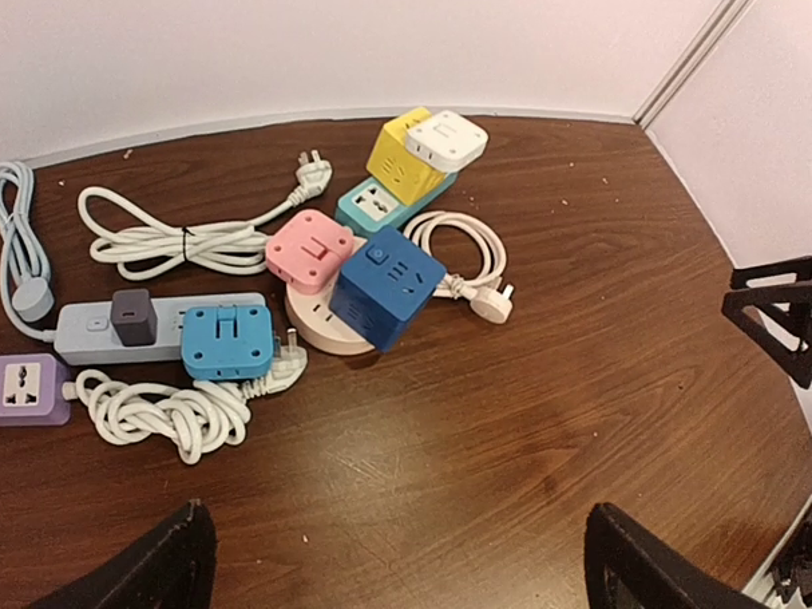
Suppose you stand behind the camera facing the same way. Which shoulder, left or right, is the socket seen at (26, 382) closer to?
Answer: left
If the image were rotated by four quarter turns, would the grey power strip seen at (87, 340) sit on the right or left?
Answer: left
